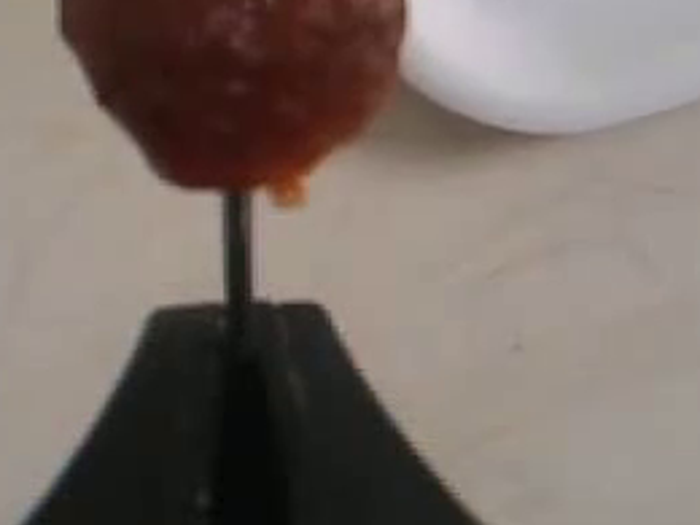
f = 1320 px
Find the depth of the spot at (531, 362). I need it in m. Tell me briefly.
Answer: The estimated depth of the spot at (531, 362) from the camera is 0.208 meters.
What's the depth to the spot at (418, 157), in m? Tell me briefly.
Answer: Looking through the camera, the spot at (418, 157) is about 0.205 meters away.
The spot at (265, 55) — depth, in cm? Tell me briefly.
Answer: The spot at (265, 55) appears at a camera distance of 9.2 centimeters.
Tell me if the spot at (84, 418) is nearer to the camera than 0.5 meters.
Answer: Yes.
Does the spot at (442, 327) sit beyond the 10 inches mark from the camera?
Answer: No.
